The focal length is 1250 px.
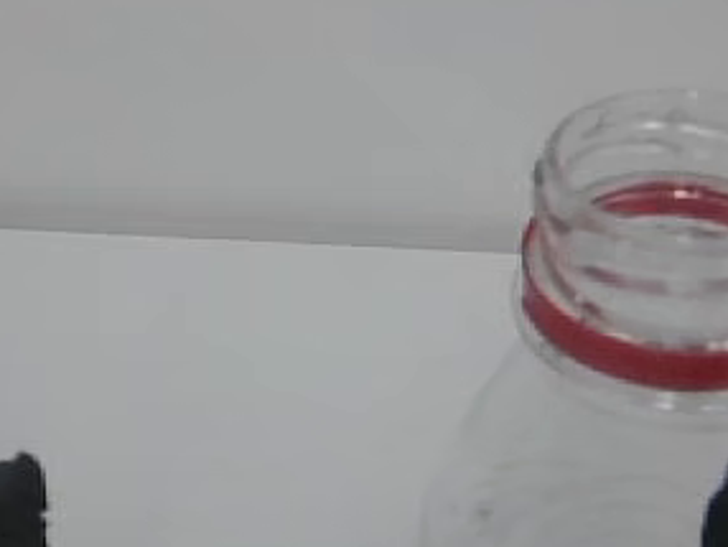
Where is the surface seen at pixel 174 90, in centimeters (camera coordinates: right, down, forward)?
(-7.0, -6.7, 45.9)

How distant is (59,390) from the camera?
16.16 inches

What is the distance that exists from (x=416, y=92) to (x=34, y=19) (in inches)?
5.47

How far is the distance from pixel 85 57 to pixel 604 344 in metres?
0.371

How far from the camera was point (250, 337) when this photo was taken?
0.427m

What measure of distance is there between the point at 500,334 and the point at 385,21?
0.115 metres

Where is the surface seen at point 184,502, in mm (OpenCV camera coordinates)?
(-53, 67, 370)

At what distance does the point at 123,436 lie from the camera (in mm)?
393

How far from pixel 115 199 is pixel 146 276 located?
53 mm

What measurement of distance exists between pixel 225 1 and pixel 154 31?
3.0 centimetres

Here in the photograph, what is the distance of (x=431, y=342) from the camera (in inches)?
16.61

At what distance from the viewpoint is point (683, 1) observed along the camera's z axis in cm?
41.1

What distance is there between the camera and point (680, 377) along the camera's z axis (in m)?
0.113

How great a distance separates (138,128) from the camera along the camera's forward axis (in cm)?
47.2

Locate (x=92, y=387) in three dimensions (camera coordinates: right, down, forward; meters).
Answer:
(-0.089, 0.037, 0.411)

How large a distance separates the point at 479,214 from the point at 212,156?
10.5 centimetres

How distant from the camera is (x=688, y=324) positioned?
0.112 metres

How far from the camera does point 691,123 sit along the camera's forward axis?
129mm
